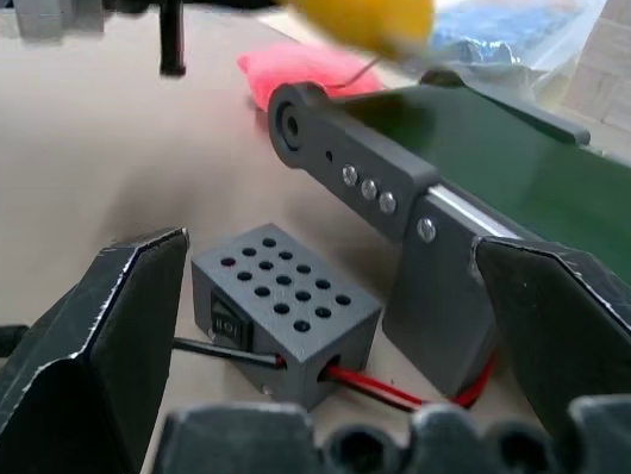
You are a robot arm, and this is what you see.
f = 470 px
the spot at (335, 351) vs the spot at (578, 116) farther = the spot at (578, 116)
the spot at (391, 388) ↔ the spot at (160, 0) distance = 0.185m
Euclidean distance the spot at (236, 187) to the spot at (578, 116) = 0.257m
3D dist the spot at (285, 88) to the spot at (335, 351) = 0.125m
the spot at (474, 375) depth estimate = 0.180m
greater camera distance (the spot at (160, 0), the spot at (236, 187)) = the spot at (236, 187)
